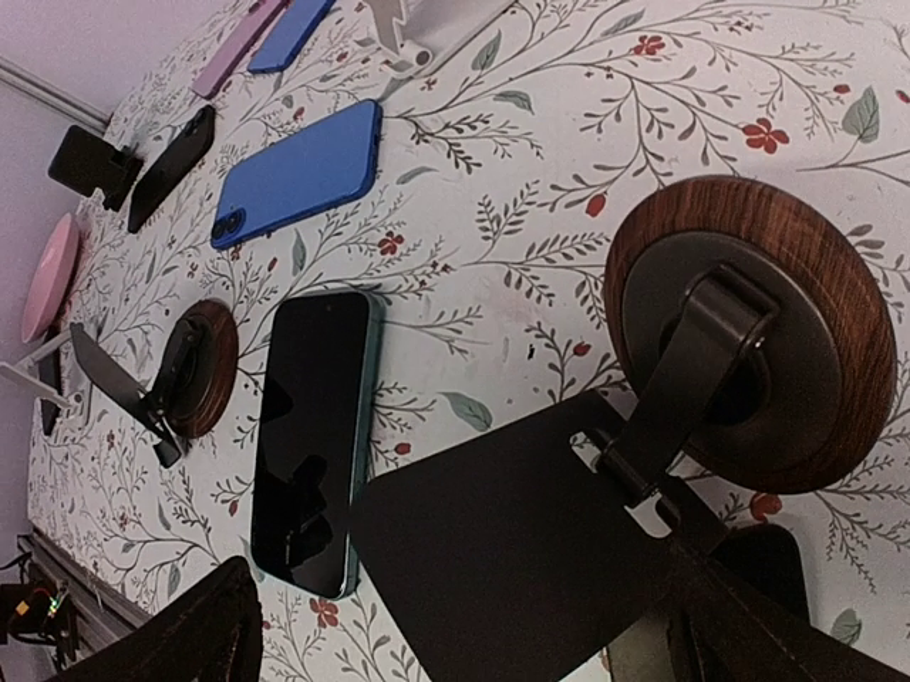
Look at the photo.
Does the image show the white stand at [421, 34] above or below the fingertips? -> The white stand at [421, 34] appears above the fingertips in the image.
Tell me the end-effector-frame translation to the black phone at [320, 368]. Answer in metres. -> The fingertips will meet the black phone at [320, 368] after a gripper-frame move of 0.066 m to the left, 0.022 m down and 0.135 m forward.
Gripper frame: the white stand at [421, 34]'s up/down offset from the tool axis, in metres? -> Go 0.147 m up.
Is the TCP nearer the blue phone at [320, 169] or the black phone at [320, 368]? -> I'd say the black phone.
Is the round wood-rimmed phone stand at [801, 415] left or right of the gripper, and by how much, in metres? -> It's 0.078 m to the right.
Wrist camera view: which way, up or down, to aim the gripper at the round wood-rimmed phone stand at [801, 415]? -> Head up to aim at the round wood-rimmed phone stand at [801, 415].
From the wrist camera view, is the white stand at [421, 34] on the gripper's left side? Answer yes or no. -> Yes.
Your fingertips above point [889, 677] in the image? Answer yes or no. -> Yes.
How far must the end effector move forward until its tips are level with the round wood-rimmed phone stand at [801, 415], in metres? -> 0.013 m ahead.
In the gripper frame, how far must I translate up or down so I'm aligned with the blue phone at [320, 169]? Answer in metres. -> The TCP, moving up or down in the gripper frame to center on the blue phone at [320, 169], needs to go 0.063 m up.
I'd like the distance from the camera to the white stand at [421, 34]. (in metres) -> The depth is 0.261 m.
